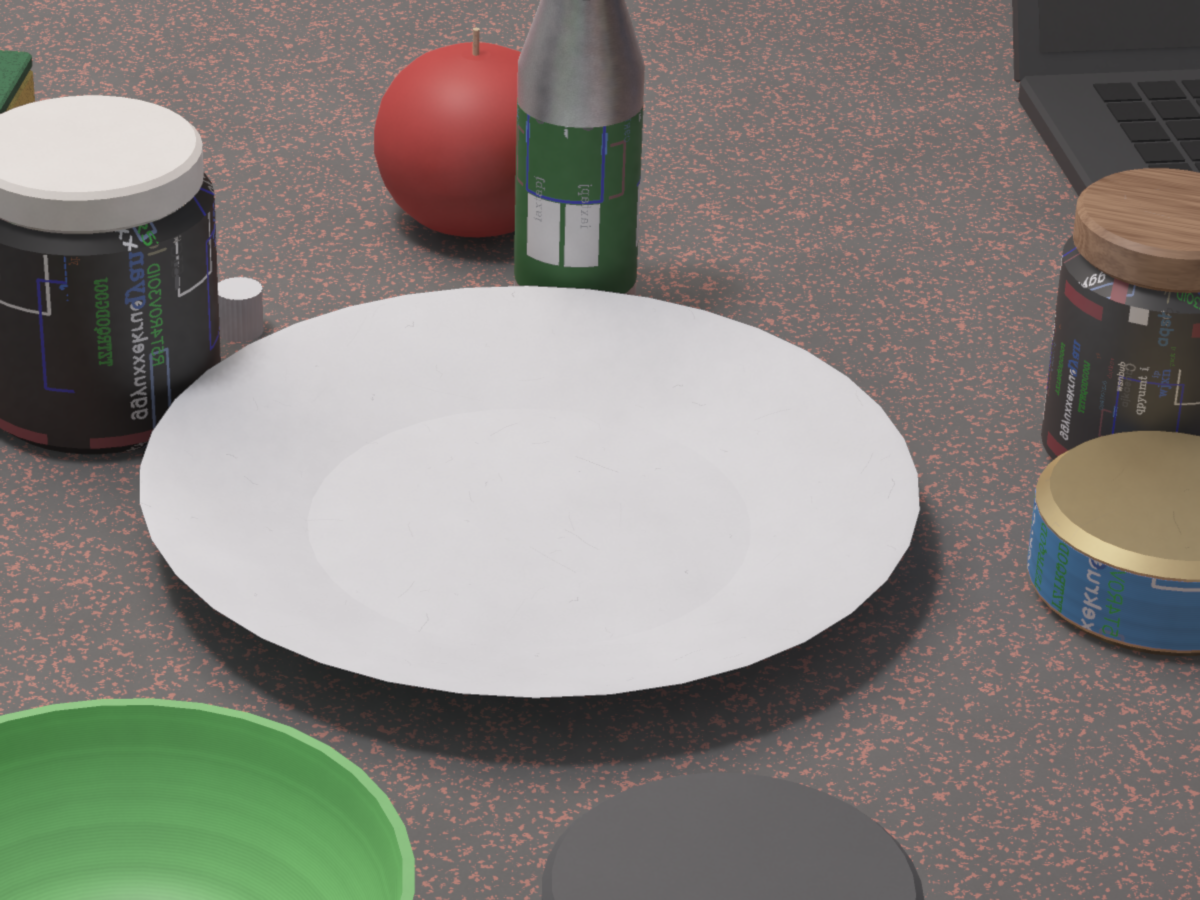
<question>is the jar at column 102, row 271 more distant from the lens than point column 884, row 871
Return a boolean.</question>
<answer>true</answer>
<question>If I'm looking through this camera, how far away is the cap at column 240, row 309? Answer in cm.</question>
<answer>Somewhere near 112.7 centimetres.</answer>
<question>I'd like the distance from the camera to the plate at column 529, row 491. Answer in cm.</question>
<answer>It's 104.5 centimetres away.</answer>
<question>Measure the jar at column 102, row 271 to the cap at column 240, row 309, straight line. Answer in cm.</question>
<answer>Looks like 10.8 centimetres.</answer>
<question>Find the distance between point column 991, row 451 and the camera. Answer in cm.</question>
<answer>I'd say 108.4 centimetres.</answer>
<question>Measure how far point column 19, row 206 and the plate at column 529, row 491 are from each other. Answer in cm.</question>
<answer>I'd say 18.9 centimetres.</answer>
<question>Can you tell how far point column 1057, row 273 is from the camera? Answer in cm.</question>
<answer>Somewhere near 119.6 centimetres.</answer>
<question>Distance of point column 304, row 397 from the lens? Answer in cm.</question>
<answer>About 107.5 centimetres.</answer>
